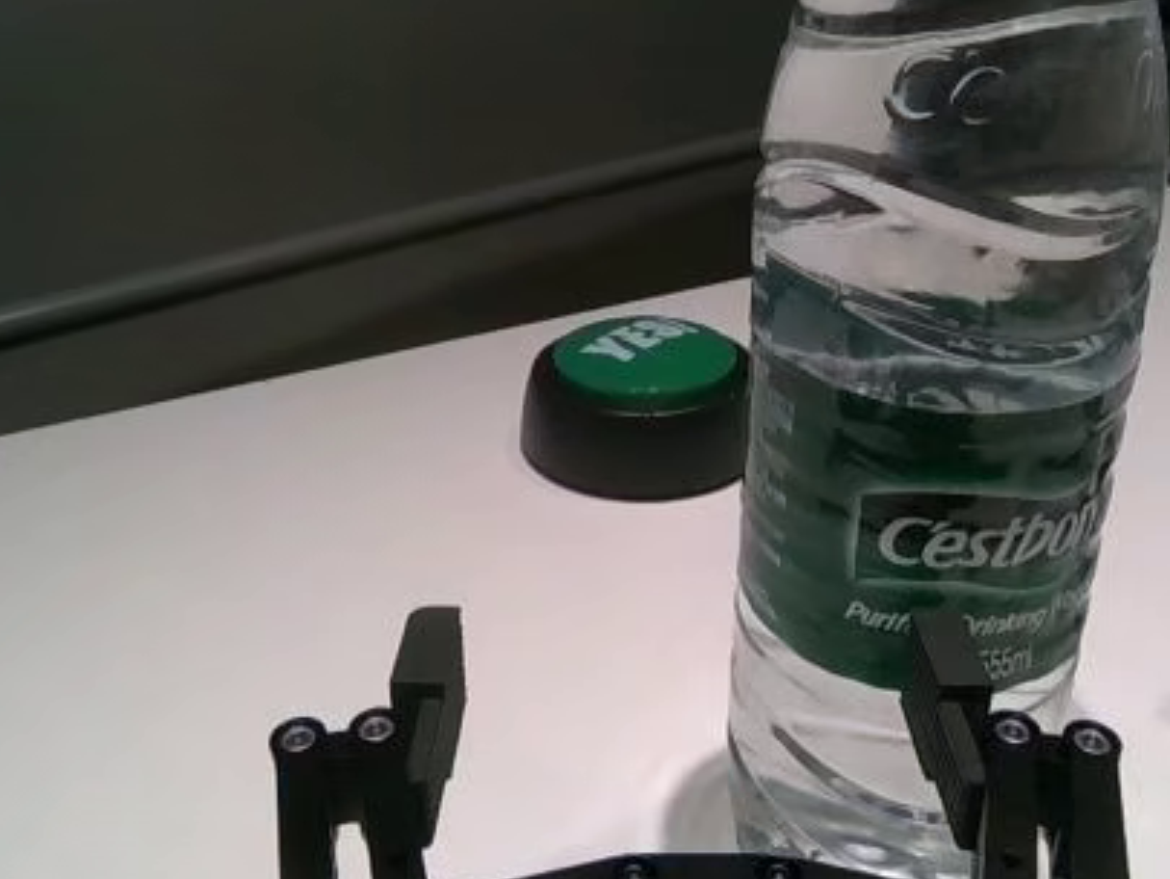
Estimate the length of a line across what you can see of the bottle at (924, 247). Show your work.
True span: about 6.1 cm
Opposite edges: (755, 223), (1147, 279)
Span in the image = sqrt((1147 - 755)^2 + (279 - 223)^2) = 396 px
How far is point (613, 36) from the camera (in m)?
1.088
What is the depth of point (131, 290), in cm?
67.2
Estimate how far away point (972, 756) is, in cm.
14.5
